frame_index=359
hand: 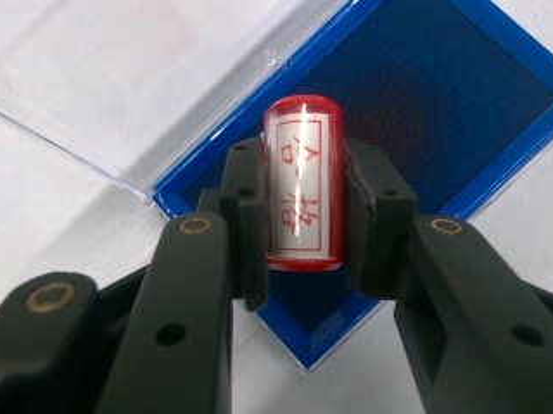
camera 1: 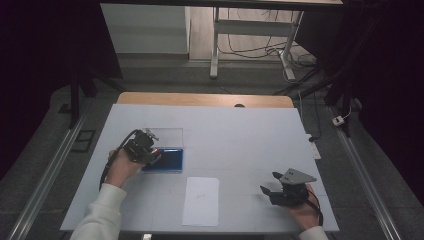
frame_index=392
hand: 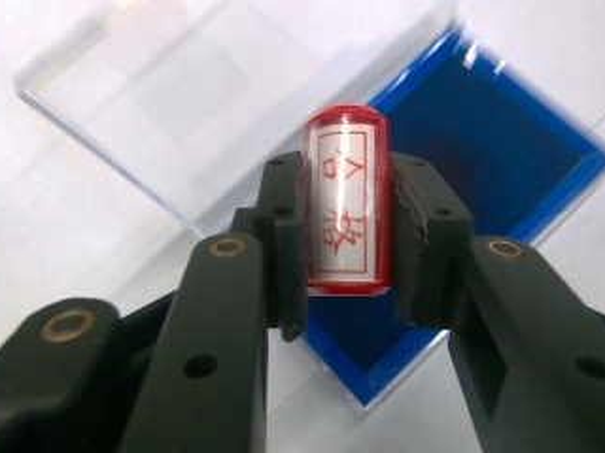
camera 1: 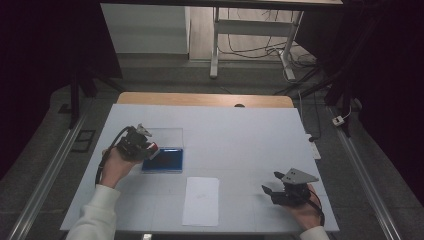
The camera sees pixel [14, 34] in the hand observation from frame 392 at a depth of 21.5 centimeters.
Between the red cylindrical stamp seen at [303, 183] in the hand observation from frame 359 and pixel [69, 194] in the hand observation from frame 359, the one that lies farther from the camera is pixel [69, 194] in the hand observation from frame 359.
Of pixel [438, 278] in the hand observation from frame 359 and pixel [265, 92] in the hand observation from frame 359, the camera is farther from pixel [265, 92] in the hand observation from frame 359.
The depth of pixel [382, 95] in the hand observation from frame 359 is 13.1 centimeters.
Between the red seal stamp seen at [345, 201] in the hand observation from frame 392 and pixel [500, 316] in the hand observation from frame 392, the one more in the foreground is pixel [500, 316] in the hand observation from frame 392.
